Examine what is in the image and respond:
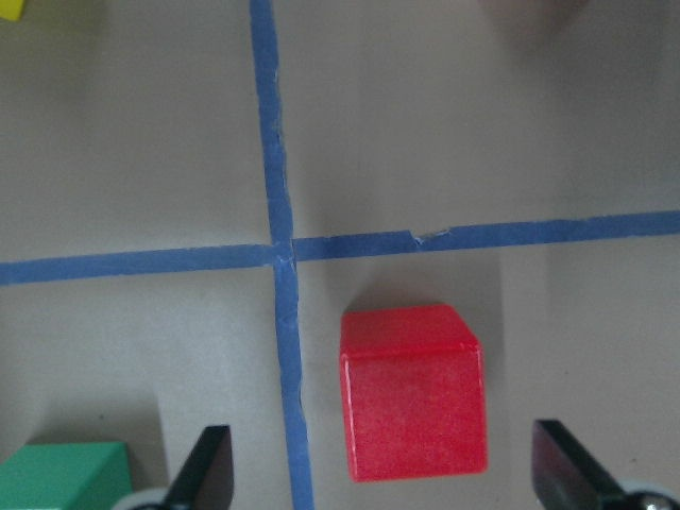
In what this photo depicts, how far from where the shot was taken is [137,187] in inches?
8.07

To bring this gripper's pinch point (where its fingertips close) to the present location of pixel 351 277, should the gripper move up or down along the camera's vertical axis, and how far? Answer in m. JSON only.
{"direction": "up", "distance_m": 0.048}

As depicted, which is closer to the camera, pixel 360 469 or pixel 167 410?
pixel 360 469

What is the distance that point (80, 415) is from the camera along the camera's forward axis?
0.732 ft

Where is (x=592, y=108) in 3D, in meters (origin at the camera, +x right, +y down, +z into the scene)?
(0.100, -0.059, 0.198)

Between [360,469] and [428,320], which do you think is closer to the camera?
[360,469]

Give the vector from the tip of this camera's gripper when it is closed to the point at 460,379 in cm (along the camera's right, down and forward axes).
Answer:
(2.8, -1.5, 0.7)

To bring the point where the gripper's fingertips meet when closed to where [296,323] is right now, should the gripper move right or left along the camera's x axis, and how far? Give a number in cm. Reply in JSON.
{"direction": "left", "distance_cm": 3.1}

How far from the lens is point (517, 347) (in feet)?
0.708

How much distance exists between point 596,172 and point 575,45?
0.168 feet

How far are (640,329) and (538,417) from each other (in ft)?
0.191

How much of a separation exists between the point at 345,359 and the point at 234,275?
0.225ft

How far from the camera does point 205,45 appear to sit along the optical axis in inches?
7.68

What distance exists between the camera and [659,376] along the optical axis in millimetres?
217

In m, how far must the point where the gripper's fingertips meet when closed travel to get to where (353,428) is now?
0.014

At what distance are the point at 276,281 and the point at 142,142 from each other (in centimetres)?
7.9

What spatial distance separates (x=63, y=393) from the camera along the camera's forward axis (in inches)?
8.71

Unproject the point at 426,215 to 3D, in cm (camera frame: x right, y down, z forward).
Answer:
(3.5, -1.7, 20.6)

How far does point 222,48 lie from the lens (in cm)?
19.5

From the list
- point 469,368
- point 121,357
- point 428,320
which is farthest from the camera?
point 121,357

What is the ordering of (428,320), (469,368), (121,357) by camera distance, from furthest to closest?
(121,357), (428,320), (469,368)

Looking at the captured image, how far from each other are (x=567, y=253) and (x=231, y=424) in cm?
16.5

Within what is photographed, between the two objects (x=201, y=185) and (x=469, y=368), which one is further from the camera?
(x=201, y=185)

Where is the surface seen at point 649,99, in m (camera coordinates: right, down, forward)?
(0.123, -0.062, 0.197)

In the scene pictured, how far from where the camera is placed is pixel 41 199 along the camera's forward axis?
0.676ft

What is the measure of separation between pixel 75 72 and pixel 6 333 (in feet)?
0.383

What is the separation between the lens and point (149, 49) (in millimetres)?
195
